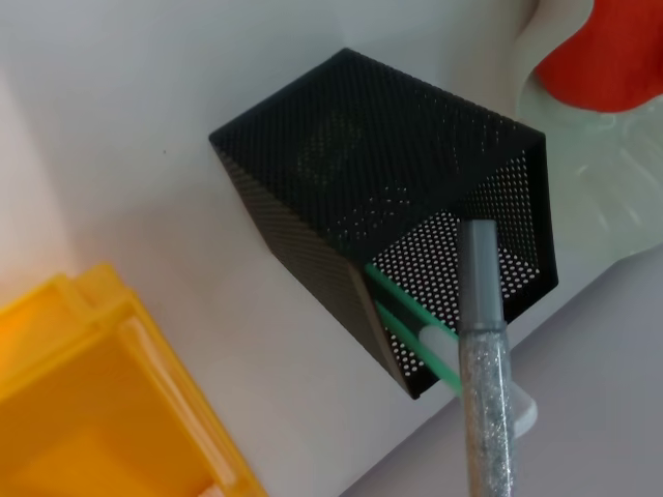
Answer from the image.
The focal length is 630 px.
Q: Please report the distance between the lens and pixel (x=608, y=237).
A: Looks like 36.4 centimeters.
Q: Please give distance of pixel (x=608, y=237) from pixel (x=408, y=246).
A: That's roughly 15.9 centimeters.
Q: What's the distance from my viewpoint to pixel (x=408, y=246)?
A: 26.7 centimeters or so.
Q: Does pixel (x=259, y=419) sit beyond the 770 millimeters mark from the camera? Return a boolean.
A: false
